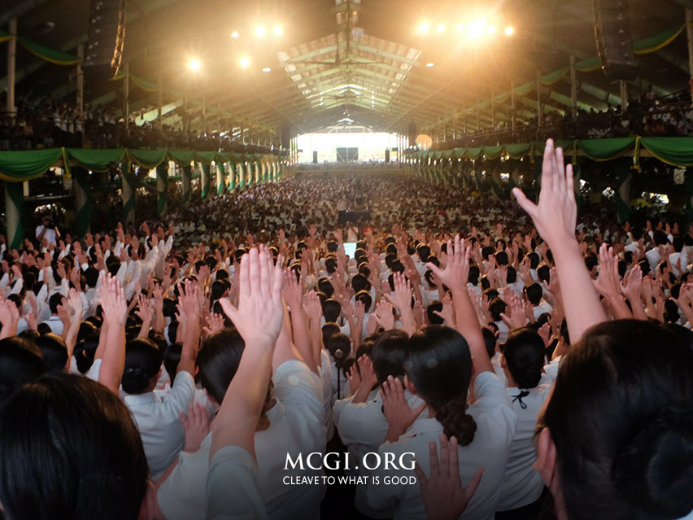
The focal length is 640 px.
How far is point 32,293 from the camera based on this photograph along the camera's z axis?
5.63 metres

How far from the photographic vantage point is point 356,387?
312cm

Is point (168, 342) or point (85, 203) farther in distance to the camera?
point (85, 203)

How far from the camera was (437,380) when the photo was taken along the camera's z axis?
205cm

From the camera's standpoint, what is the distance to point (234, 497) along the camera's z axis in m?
1.31

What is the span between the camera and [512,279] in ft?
21.5

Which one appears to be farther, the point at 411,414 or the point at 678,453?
the point at 411,414

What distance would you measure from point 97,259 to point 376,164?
53554mm

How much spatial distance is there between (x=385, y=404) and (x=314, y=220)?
582 inches

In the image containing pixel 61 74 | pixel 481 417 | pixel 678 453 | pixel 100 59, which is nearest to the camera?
pixel 678 453

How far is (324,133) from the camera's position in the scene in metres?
70.3

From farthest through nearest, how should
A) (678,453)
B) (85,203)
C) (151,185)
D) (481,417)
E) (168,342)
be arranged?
(151,185) > (85,203) > (168,342) > (481,417) > (678,453)

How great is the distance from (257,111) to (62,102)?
70.0ft

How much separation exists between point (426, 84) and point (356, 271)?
24.3 meters

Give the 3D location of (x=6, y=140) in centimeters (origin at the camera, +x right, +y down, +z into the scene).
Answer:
(-575, -203, 1084)

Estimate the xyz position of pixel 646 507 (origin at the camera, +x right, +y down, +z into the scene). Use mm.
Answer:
(513, 423, 1090)

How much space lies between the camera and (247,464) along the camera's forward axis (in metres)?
1.35

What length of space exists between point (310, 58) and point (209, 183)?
22.0 ft

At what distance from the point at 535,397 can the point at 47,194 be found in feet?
58.2

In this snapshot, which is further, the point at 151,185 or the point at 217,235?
the point at 151,185

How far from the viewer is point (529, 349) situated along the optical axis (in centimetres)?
264

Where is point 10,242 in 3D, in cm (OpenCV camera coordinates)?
(-619, -33, 1181)

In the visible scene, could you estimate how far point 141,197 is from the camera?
2194 cm
